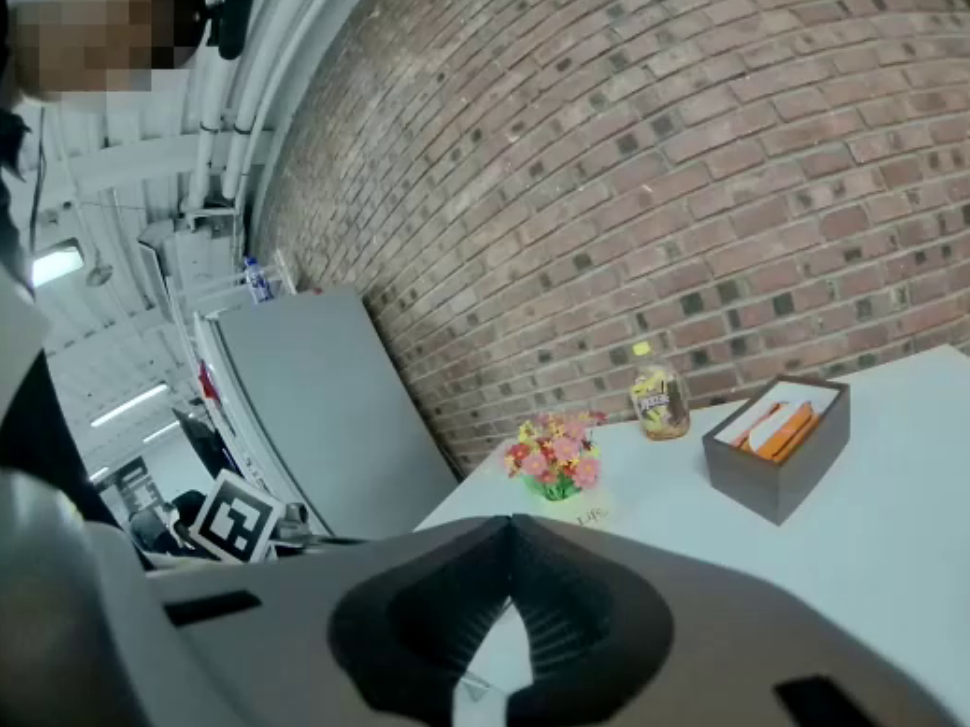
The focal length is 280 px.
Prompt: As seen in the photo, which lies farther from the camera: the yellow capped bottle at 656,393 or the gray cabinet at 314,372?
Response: The gray cabinet.

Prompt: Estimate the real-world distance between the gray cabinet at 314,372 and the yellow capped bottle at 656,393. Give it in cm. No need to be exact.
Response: About 97 cm.

